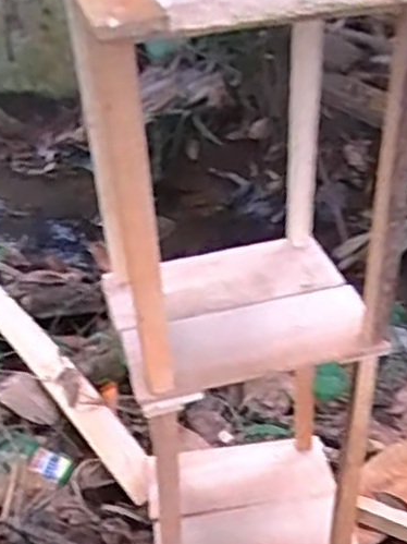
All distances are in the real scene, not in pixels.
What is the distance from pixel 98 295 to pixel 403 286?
2.881ft

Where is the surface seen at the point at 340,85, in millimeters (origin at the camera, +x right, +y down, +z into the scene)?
(427, -579, 2222)

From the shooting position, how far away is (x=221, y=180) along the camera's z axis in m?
2.324

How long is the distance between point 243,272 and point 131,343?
0.161 meters

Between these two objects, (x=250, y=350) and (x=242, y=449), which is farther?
(x=242, y=449)

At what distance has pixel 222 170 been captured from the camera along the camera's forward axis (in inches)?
92.89

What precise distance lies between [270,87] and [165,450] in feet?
5.516

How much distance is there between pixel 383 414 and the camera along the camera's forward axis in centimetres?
108.9

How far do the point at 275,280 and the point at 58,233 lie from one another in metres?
1.484

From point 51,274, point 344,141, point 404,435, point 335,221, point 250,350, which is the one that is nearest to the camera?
point 250,350

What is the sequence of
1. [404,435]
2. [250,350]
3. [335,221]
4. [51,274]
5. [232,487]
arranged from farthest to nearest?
[335,221] → [51,274] → [404,435] → [232,487] → [250,350]

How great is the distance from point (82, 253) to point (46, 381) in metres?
0.970

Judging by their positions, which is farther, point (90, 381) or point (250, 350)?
point (90, 381)

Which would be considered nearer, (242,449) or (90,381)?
(242,449)

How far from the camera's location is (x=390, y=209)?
0.597 metres

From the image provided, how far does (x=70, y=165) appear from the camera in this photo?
2.544 meters

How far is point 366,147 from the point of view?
7.279 feet

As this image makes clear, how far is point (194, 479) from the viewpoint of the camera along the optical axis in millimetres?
926

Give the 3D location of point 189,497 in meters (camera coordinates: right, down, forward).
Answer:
(-0.018, 0.293, 0.893)

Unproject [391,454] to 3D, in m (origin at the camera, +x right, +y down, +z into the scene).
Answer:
(0.280, 0.271, 1.018)

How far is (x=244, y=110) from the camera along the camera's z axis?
2330 mm

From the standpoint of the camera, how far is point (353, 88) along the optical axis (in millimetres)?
2165

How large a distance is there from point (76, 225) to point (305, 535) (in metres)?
1.510
